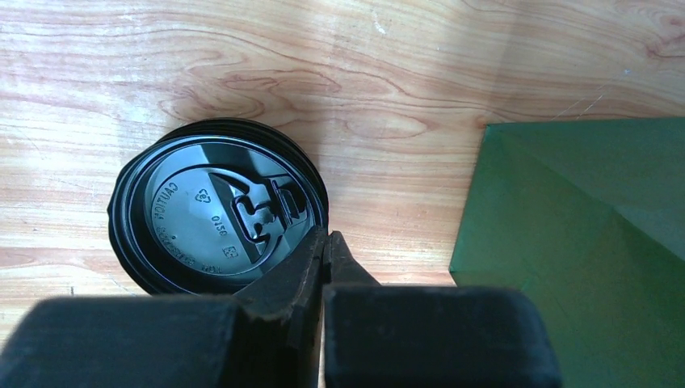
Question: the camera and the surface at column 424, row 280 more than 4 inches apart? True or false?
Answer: True

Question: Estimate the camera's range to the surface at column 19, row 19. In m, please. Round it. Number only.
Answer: 0.13

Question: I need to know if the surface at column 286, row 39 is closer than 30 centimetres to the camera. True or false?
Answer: True

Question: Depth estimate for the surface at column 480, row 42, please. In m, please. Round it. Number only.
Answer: 0.17

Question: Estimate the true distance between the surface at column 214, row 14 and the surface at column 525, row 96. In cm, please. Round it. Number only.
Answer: 16

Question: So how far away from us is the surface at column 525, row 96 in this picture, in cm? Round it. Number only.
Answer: 18

